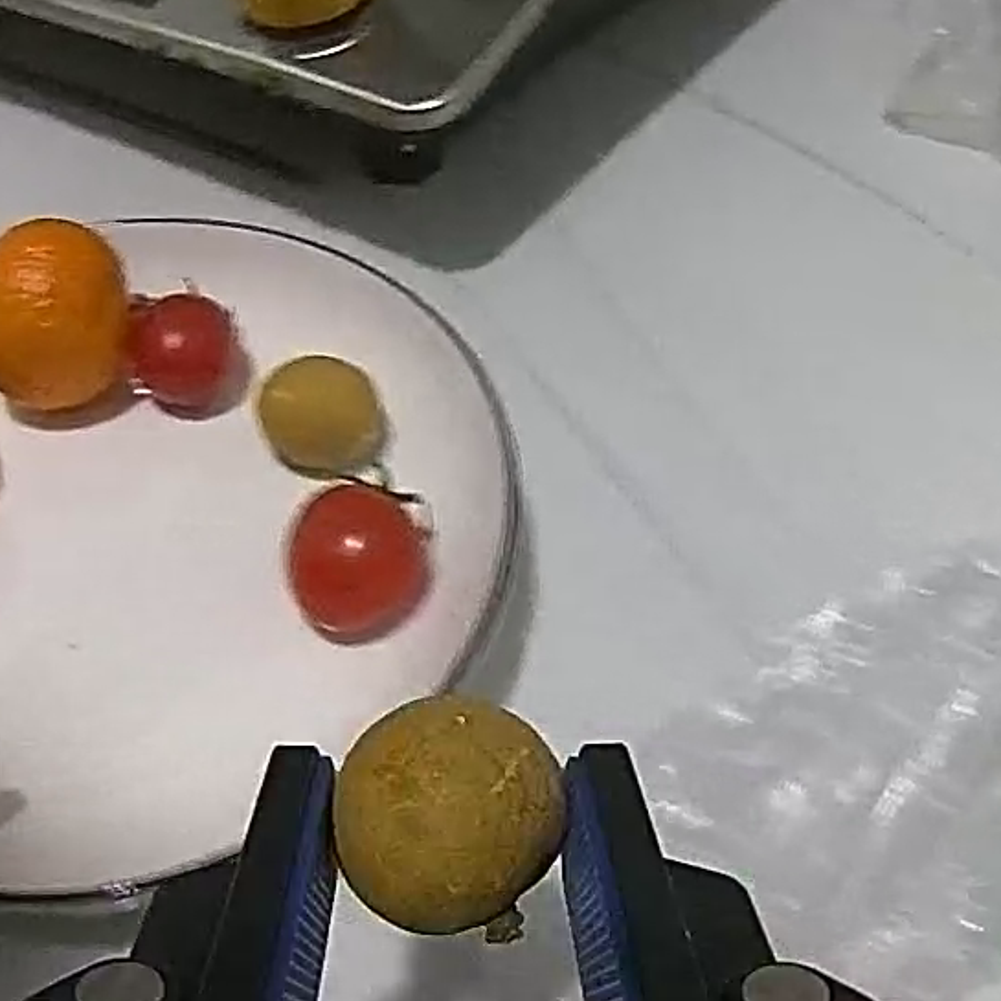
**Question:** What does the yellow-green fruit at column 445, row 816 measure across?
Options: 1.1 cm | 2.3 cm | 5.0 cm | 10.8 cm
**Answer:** 2.3 cm

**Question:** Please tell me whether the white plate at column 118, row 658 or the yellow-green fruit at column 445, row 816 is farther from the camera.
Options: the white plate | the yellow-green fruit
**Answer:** the white plate

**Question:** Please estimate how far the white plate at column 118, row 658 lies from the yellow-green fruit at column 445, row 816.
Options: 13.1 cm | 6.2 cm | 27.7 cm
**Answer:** 13.1 cm

